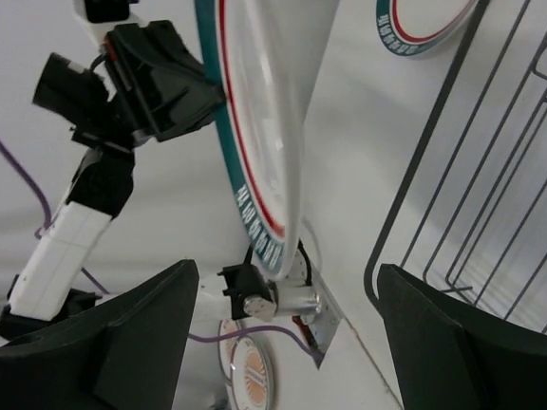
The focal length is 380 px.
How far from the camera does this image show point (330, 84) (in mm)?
671

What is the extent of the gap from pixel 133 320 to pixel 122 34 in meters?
0.301

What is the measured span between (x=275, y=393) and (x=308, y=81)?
0.688 metres

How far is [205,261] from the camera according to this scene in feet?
3.271

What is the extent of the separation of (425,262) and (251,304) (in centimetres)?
28.4

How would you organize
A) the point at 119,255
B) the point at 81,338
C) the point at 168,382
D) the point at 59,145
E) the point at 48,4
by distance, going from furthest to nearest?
the point at 119,255 > the point at 59,145 > the point at 48,4 > the point at 168,382 > the point at 81,338

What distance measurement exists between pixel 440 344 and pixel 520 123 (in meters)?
0.335

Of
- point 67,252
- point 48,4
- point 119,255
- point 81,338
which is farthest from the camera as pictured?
point 119,255

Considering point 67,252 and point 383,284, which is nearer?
point 383,284

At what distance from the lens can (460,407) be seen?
0.075 m

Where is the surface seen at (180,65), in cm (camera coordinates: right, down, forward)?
(-7.9, -11.9, 32.6)

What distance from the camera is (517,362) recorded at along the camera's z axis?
55 mm

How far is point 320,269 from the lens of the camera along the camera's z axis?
65.9 cm

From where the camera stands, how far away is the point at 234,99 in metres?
0.279

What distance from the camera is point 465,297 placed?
37.6cm

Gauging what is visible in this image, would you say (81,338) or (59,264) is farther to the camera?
(59,264)

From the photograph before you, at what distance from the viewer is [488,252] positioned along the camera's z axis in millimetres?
357

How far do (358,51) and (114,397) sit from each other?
0.614 meters

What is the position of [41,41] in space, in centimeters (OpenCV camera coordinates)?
(-39.3, -27.8, 65.7)

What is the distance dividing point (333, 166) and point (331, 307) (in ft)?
0.777

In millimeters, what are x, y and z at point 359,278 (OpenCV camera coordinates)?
(129, 110, 551)

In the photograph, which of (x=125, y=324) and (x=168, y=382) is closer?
(x=125, y=324)

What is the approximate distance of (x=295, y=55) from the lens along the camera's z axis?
2.624 feet
